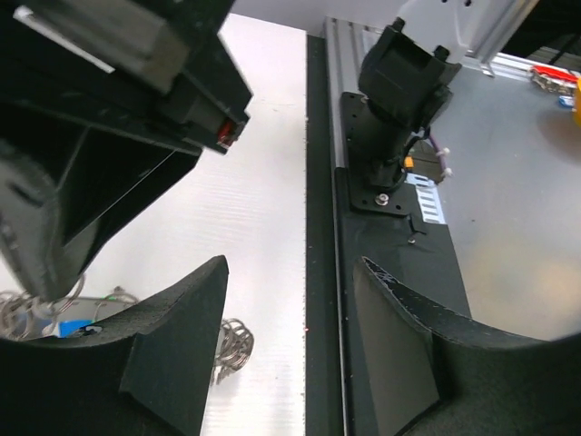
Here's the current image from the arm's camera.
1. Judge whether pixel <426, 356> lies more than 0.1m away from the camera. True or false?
false
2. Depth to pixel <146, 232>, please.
approx. 0.322m
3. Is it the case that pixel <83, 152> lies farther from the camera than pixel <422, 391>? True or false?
true
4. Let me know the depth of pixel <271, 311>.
approx. 0.310m
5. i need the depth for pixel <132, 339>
approx. 0.066m
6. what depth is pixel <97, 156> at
approx. 0.104m
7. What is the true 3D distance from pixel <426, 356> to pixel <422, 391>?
approx. 0.008m
